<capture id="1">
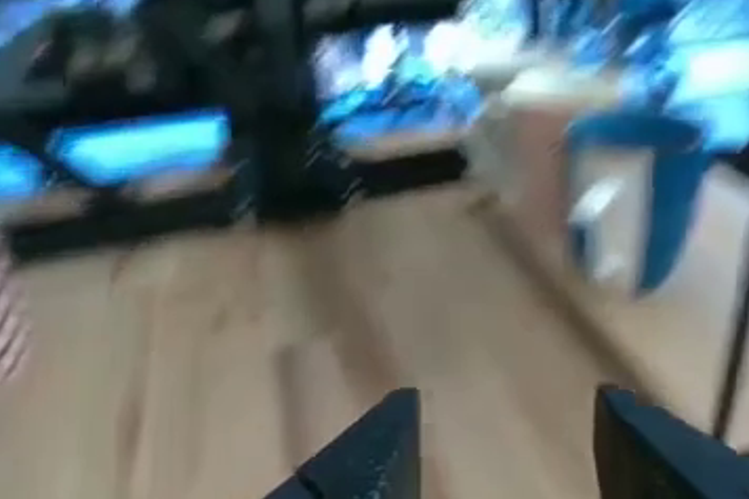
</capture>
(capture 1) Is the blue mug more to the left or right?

Right.

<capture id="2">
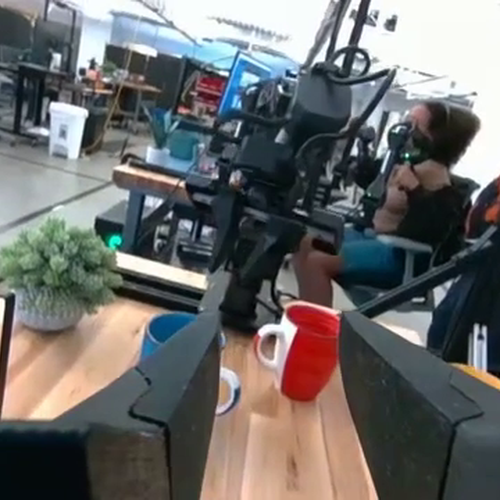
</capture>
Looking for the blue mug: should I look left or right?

Left.

